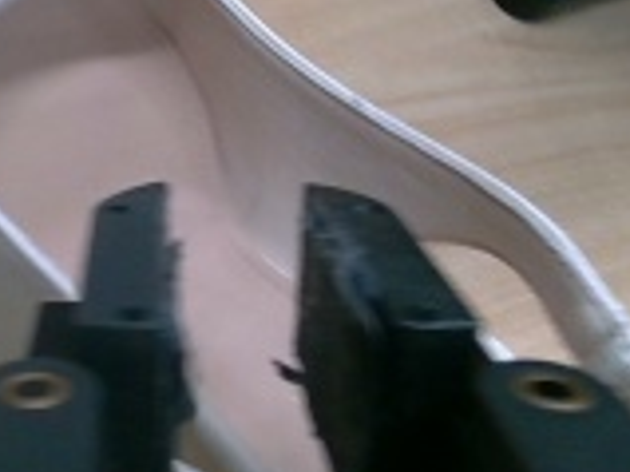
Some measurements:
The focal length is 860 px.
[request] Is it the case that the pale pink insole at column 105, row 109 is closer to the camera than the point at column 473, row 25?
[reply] Yes.
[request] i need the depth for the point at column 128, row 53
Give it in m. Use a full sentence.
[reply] Measured from the camera, the point at column 128, row 53 is 0.187 m away.
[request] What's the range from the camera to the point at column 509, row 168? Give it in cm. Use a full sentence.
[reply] The camera is separated from the point at column 509, row 168 by 24.1 cm.
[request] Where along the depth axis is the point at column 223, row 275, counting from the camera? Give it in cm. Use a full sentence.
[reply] The depth of the point at column 223, row 275 is 18.7 cm.
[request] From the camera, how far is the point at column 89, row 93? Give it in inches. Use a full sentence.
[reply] From the lens, the point at column 89, row 93 is about 7.2 in away.
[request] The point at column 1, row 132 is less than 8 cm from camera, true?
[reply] No.
